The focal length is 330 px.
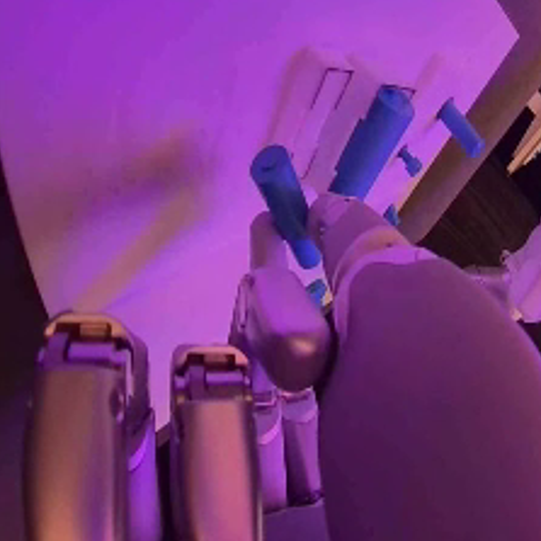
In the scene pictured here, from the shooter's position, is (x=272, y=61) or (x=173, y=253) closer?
(x=272, y=61)

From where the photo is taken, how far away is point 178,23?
0.09 metres

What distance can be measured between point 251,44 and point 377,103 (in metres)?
0.07

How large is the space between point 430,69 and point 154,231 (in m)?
0.20

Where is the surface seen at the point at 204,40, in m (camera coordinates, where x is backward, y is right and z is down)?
(-0.101, -0.024, -0.062)

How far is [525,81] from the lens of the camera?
37.7cm

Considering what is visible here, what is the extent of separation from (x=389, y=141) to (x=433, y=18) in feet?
0.24

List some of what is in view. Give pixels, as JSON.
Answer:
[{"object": "blue peg", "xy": [285, 200]}]

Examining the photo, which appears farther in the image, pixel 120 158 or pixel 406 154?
pixel 406 154

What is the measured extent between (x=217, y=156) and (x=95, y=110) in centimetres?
5.9

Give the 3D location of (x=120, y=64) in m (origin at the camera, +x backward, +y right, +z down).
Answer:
(-0.088, -0.047, -0.049)

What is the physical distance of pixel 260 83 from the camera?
12.9 centimetres

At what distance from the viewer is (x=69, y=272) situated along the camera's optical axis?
0.411ft

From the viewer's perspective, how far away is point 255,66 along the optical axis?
12.1 cm

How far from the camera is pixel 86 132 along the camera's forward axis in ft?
0.31

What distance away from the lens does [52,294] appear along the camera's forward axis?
125mm

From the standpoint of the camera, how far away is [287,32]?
11.8 centimetres

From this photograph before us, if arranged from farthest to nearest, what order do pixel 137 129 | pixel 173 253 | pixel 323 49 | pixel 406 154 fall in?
pixel 406 154
pixel 173 253
pixel 323 49
pixel 137 129
